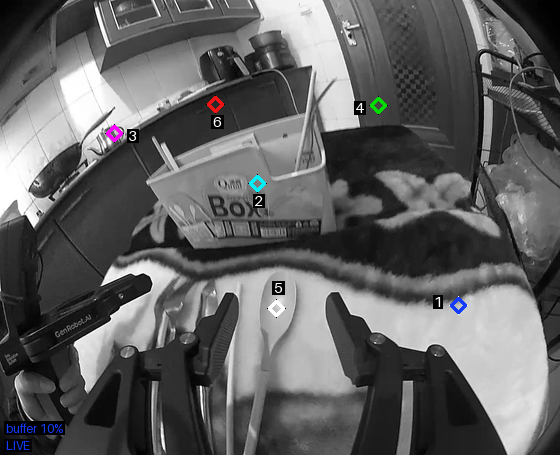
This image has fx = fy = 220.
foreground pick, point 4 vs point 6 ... point 6
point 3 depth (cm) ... 74.0
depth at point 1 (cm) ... 11.2
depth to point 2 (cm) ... 17.8
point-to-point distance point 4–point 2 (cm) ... 128.9
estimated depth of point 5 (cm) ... 16.0
